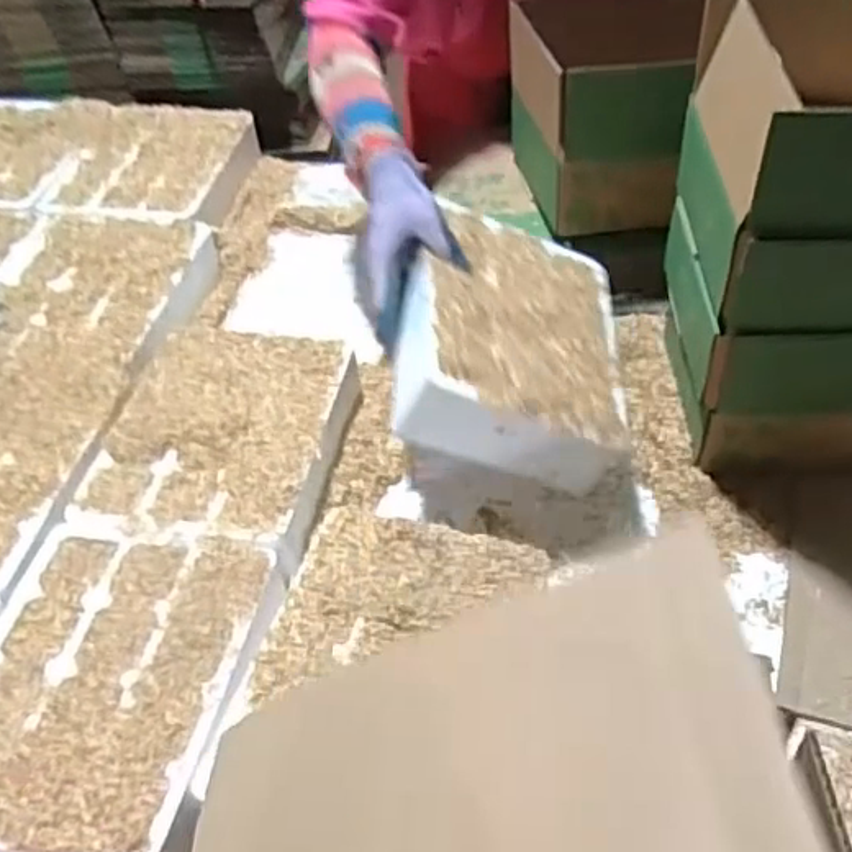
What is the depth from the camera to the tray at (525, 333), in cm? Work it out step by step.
Edge pixels: (512, 226), (512, 476)
Physical size across the line of sight ≈ 21.9 cm
Size in the image = 476 − 226 = 250 px
Focal length ≈ 930 px
Depth = focal length × physical size ÷ size in the image = 930 × 21.9 ÷ 250 = 81.5 cm
